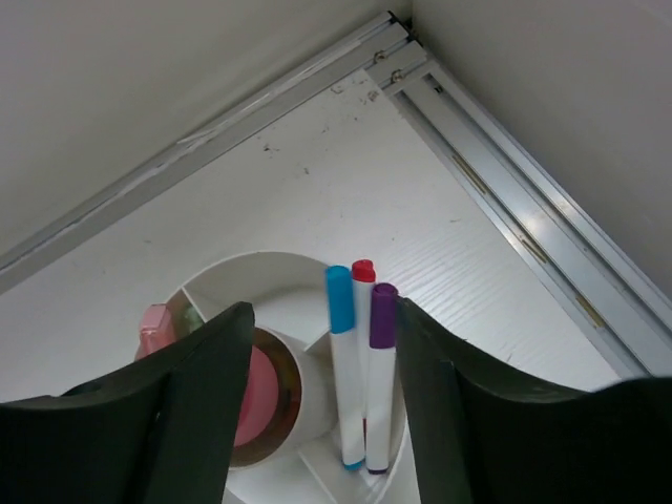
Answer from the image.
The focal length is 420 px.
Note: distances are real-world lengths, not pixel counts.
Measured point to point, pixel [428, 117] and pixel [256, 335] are 0.268 metres apart.
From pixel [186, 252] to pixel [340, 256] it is 0.132 metres.
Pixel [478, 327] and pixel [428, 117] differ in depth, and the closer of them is pixel [478, 327].
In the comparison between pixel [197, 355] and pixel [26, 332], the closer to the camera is pixel [197, 355].
